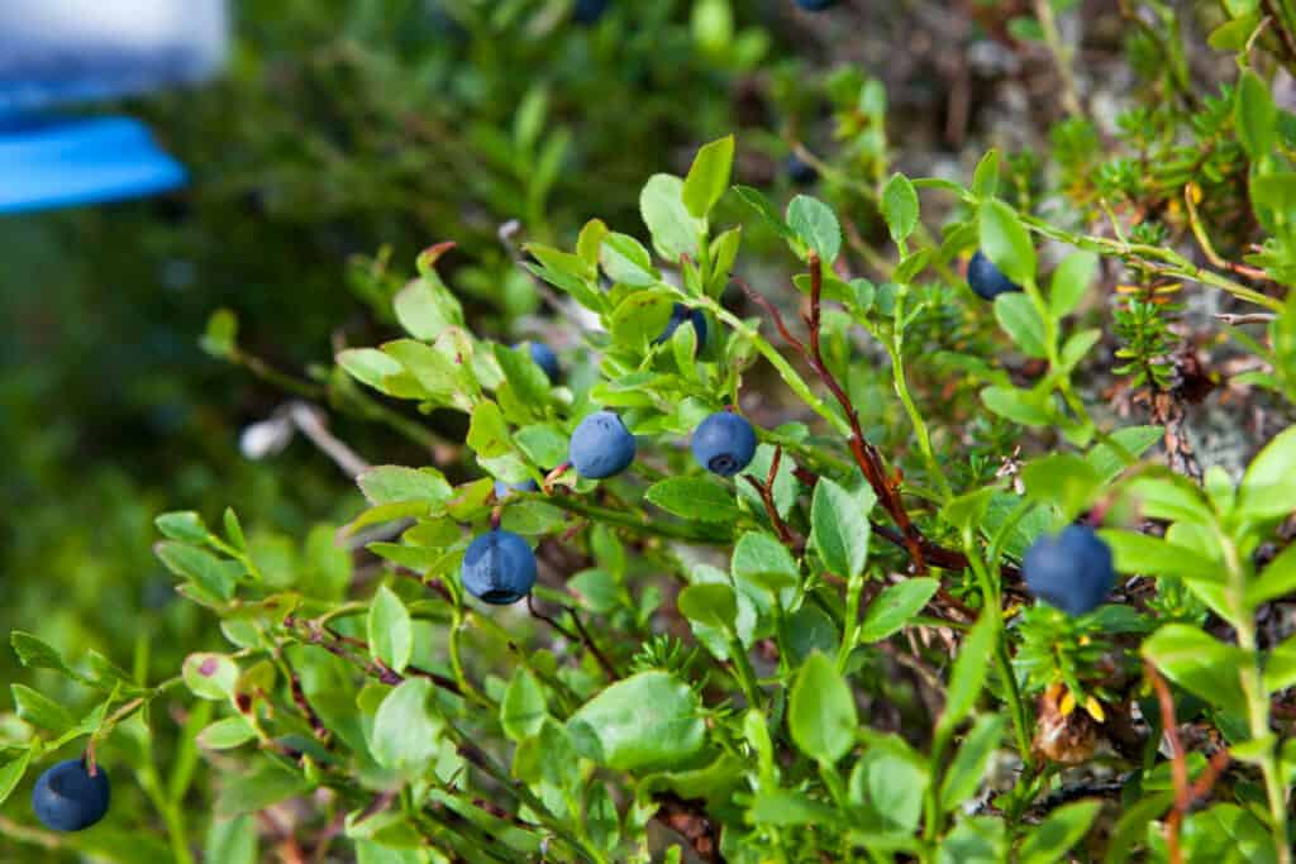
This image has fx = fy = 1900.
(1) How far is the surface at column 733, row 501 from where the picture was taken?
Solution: 21.3 cm
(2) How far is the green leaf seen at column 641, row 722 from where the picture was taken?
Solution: 19.2 cm
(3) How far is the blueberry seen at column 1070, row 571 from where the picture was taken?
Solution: 16.9 cm
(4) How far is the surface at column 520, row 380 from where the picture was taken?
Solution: 21.6 cm
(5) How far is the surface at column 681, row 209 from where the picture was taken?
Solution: 20.7 cm
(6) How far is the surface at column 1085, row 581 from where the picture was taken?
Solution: 17.0 cm
